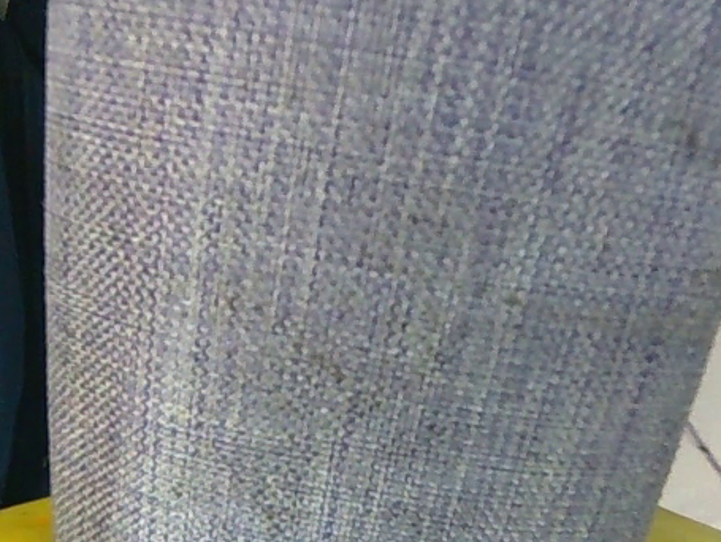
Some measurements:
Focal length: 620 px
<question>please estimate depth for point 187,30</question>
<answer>about 54 millimetres</answer>
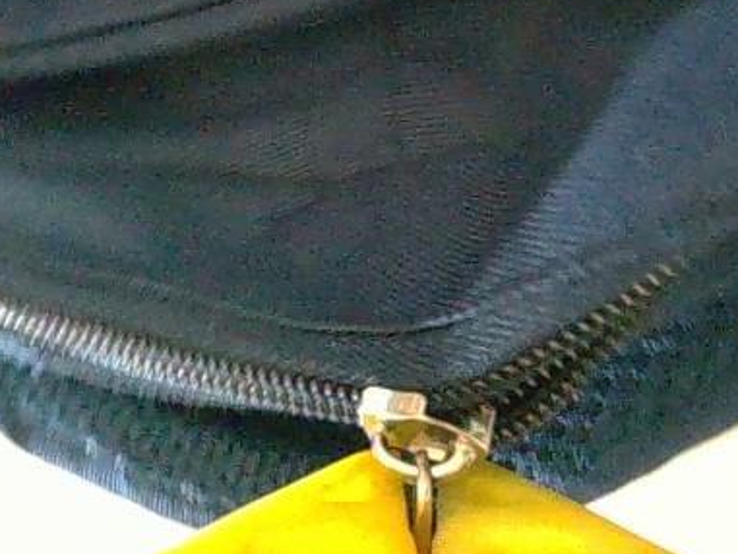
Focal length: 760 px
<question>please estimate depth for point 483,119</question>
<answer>about 149 millimetres</answer>
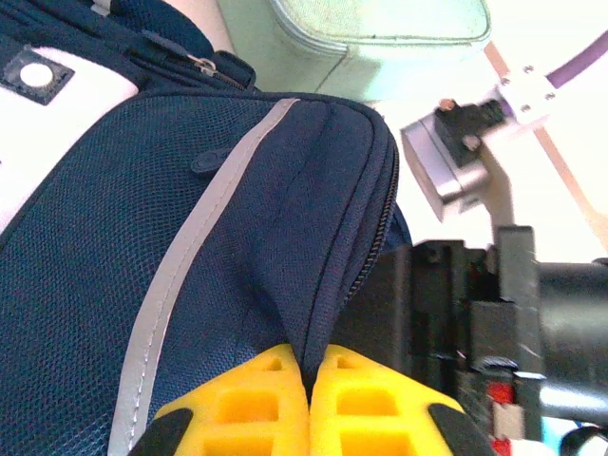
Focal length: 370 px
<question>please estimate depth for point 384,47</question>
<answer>about 307 millimetres</answer>
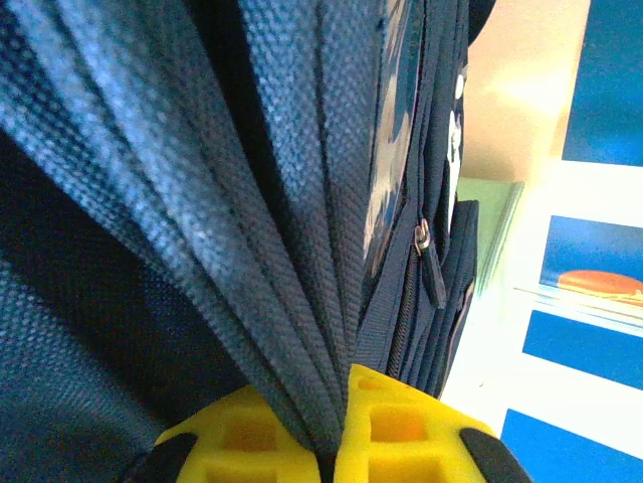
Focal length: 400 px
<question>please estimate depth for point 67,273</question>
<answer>about 65 millimetres</answer>
